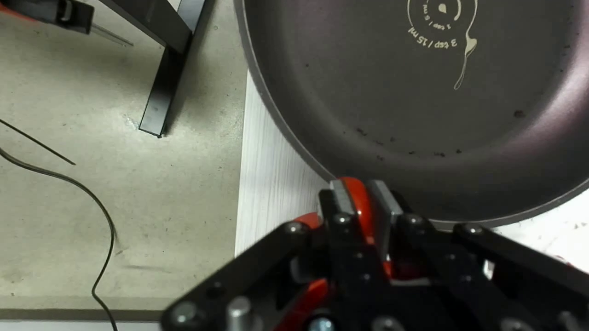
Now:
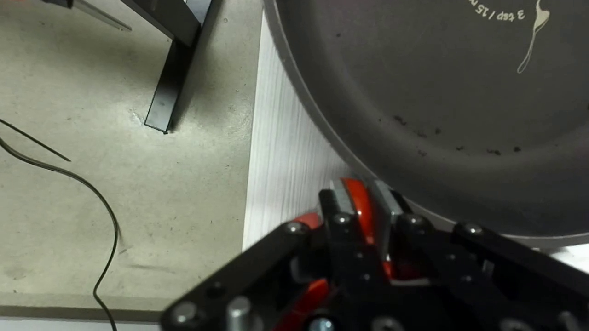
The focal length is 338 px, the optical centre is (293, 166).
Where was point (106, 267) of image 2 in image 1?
[103, 269]
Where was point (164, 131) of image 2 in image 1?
[158, 135]
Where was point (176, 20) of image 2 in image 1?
[169, 29]
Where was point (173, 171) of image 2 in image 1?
[167, 173]
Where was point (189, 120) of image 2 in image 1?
[182, 124]
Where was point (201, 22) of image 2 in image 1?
[192, 30]
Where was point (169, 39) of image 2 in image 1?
[161, 47]
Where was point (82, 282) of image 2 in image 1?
[79, 283]
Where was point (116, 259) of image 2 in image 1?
[113, 260]
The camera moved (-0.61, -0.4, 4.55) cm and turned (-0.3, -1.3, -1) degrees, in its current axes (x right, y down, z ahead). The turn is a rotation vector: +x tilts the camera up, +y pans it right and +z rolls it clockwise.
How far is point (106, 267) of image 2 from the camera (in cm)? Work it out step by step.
Same point in image 1: (103, 269)
Lens distortion: small
Without the rotation = (103, 269) rotated by (0.3, 1.3, 1) degrees = (112, 263)
Parallax in x = 112 - 106 = 6 px, too small to triangulate
Depth ≈ 112.7 cm
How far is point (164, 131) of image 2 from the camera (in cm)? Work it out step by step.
Same point in image 1: (158, 135)
Lens distortion: small
Without the rotation = (158, 135) rotated by (0.3, 1.3, 1) degrees = (167, 131)
Parallax in x = 167 - 164 = 3 px, too small to triangulate
Depth ≈ 102.0 cm
